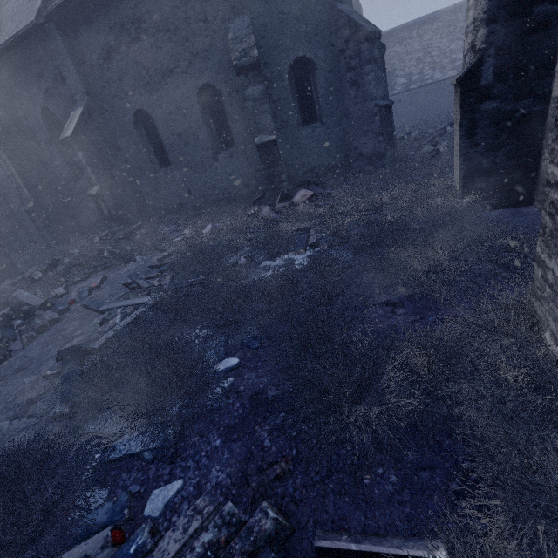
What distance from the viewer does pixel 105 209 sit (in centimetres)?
1030

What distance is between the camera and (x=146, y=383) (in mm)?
2920

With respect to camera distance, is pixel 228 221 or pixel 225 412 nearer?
pixel 225 412

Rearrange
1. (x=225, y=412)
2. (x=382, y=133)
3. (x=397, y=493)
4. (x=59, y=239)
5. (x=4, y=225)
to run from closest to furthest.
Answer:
(x=397, y=493)
(x=225, y=412)
(x=382, y=133)
(x=59, y=239)
(x=4, y=225)

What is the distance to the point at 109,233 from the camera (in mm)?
10812

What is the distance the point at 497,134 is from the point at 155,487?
668 centimetres

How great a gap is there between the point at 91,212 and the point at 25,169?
9.13 feet

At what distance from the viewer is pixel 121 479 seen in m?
2.42

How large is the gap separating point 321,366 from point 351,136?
9372 mm

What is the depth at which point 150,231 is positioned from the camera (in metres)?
9.66

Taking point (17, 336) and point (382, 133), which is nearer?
point (17, 336)

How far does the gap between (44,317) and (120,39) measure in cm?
883

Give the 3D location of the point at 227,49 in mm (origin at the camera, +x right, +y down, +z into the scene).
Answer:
(-1471, -6514, 7910)

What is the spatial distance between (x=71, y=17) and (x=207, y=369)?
12.5 metres

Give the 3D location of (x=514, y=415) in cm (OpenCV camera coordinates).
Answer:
(151, 88, 179)

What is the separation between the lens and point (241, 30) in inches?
289

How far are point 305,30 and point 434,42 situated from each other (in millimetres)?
29656

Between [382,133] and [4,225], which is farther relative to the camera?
[4,225]

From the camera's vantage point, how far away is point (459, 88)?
4.57 m

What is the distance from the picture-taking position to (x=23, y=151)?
38.1 ft

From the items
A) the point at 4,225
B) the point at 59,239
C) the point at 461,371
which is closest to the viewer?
the point at 461,371

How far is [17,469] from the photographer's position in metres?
2.46

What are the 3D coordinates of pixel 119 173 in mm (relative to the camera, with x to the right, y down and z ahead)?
(-6158, -4066, 10797)
